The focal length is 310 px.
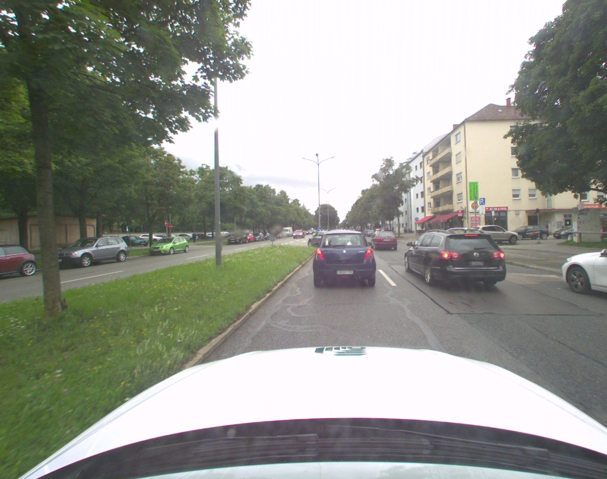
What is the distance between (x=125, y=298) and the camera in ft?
21.0

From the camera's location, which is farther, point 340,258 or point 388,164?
point 388,164

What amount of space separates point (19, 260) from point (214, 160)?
10560mm

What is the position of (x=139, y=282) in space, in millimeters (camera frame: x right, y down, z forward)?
(-4315, 1119, 8946)

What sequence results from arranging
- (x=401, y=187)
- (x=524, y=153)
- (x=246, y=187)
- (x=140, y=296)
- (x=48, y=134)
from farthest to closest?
1. (x=246, y=187)
2. (x=401, y=187)
3. (x=524, y=153)
4. (x=140, y=296)
5. (x=48, y=134)

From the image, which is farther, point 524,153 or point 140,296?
point 524,153

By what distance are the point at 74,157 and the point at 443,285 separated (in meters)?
8.11

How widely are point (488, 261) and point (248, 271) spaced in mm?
6729

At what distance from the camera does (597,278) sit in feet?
20.3

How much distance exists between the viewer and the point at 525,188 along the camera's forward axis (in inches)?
1452

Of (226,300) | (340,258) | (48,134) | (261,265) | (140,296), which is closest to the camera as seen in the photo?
(48,134)

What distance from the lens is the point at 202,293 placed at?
6459 millimetres

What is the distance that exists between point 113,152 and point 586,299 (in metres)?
9.78

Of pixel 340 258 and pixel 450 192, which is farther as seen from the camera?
pixel 450 192

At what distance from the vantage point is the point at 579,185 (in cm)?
1743

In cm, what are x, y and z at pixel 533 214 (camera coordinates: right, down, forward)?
(2946, -318, 3688)

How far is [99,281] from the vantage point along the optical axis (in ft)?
29.5

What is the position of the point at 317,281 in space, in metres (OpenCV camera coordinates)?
(0.40, 1.11, 8.34)

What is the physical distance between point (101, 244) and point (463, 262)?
1962 centimetres

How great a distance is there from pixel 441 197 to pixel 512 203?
37.5 feet

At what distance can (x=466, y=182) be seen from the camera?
38413 millimetres

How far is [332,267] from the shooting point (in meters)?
7.90

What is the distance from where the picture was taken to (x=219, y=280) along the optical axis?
8520 mm
